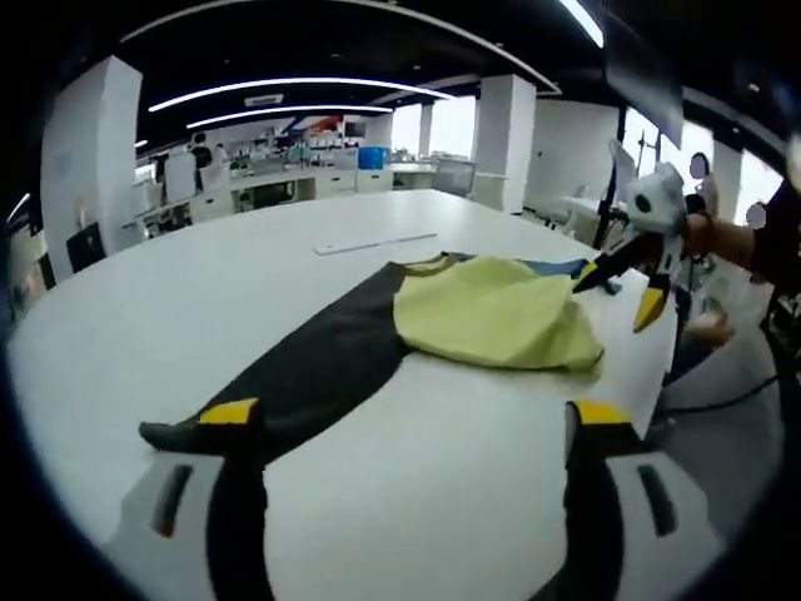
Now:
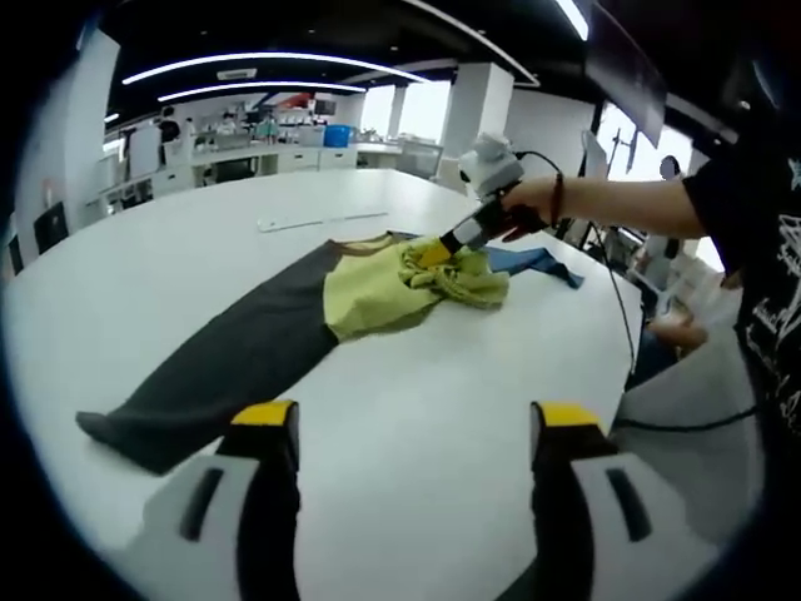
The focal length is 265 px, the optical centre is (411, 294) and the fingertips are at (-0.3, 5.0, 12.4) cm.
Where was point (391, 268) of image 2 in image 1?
[454, 287]
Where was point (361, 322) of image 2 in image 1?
[434, 339]
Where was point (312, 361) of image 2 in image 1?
[387, 376]
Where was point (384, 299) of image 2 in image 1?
[454, 317]
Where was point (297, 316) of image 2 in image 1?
[371, 333]
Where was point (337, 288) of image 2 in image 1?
[406, 307]
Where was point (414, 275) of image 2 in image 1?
[478, 293]
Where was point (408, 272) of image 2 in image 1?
[472, 291]
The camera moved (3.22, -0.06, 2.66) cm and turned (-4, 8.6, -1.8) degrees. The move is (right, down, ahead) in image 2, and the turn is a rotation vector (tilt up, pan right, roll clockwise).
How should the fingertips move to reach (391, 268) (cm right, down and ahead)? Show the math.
Same point in image 1: (454, 287)
Lens distortion: small
With the camera's turn undone = (454, 287) rotated by (4, -8.6, 1.8) degrees = (414, 269)
Shift in x = 414 - 391 = 23 px
Pixels from centre = 414 - 411 = 3 px
Depth = (focal length · move right - pixels from centre · move ahead) / shift = (265 · 3.22 - 3 · 2.66) / 23 = (853.3 - 7.98) / 23 = 845.32 / 23 = 36.8 cm
Right of the camera = (x - centre x) · depth / focal length = (391 - 411) · 36.8 / 265 = -2.8 cm
Down from the camera = (y - centre y) · depth / focal length = (268 - 294) · 36.8 / 265 = -3.6 cm
Offset = (right, down, depth) - fingertips = (-2.8, -3.6, 36.8) - (-0.3, 5.0, 12.4) = (-2.5, -8.6, 24.4) cm
Is that point where the fingertips would close? no
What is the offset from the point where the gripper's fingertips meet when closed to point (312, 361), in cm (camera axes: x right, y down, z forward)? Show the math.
Same point in image 1: (387, 376)
Lens distortion: too large to triangulate
Estimated depth ≈ 22.5 cm
Right of the camera ≈ -9.1 cm
Down from the camera ≈ 6.1 cm
Offset = (right, down, depth) - fingertips = (-9.1, 6.1, 22.5) - (-0.3, 5.0, 12.4) = (-8.8, 1.1, 10.1) cm
Is that point where the fingertips would close? no
